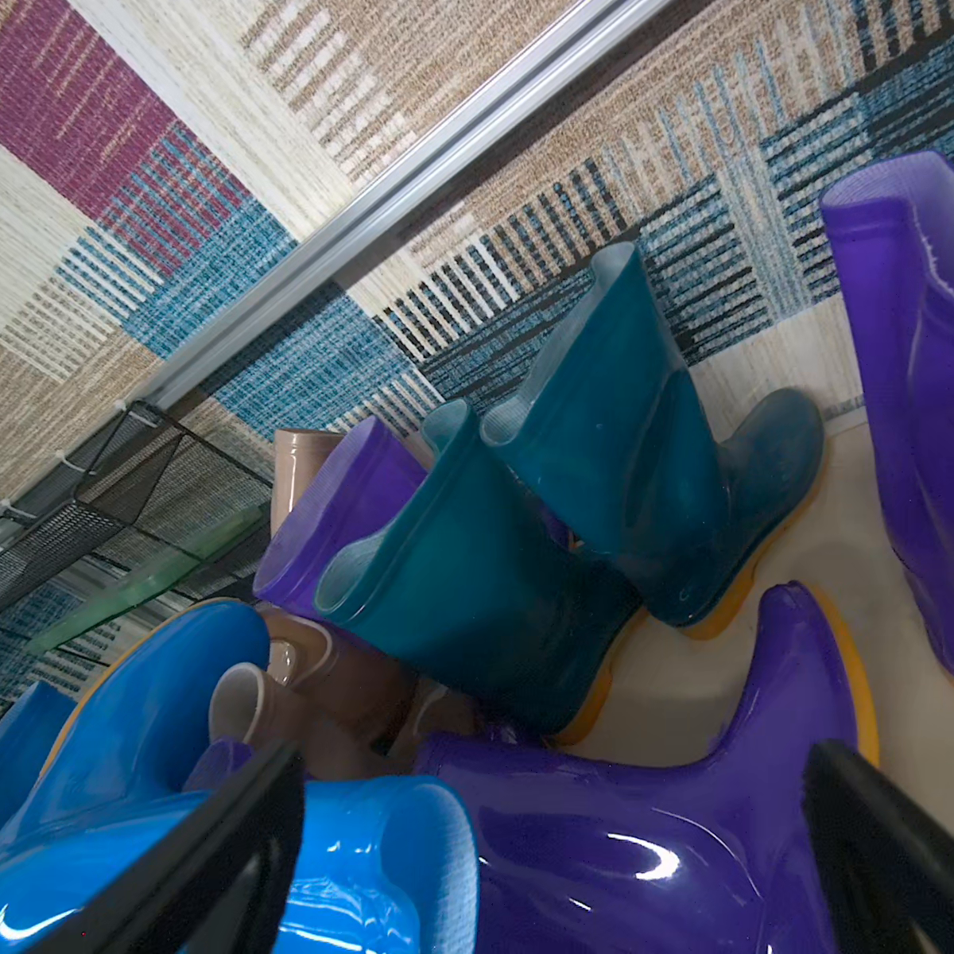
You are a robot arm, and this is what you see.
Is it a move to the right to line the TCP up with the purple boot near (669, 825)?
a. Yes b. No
a.
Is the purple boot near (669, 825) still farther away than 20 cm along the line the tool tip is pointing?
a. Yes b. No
b.
